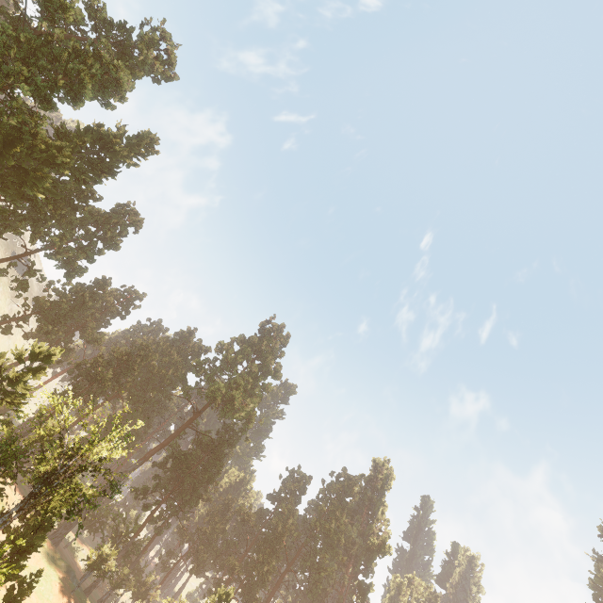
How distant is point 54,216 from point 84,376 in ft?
83.7

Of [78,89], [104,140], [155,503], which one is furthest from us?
[155,503]

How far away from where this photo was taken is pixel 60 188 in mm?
36062

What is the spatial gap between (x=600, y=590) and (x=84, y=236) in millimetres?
122396

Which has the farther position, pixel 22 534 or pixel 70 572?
pixel 70 572

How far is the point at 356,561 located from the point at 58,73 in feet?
324

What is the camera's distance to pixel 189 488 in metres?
54.5

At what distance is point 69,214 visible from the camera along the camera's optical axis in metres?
42.4

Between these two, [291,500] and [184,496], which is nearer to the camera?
[184,496]

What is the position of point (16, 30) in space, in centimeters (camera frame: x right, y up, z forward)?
(-2960, 2813, 3131)

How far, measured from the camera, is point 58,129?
3522 cm

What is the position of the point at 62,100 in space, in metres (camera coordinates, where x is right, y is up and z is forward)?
(-29.95, 25.23, 37.81)

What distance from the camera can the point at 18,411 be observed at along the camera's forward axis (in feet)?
92.0

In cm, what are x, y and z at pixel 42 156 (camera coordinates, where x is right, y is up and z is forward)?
(-2842, 1589, 3312)

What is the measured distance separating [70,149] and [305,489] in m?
74.2

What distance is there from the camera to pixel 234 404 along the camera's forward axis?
60.0 m

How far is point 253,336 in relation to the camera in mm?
66938

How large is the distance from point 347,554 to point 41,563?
5792 cm

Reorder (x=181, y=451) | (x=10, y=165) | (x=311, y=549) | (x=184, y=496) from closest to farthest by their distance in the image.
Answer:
(x=10, y=165)
(x=184, y=496)
(x=181, y=451)
(x=311, y=549)

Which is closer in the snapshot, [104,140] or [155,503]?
[104,140]

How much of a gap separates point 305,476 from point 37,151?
246 feet

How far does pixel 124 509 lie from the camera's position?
7075 cm

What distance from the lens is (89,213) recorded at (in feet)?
144
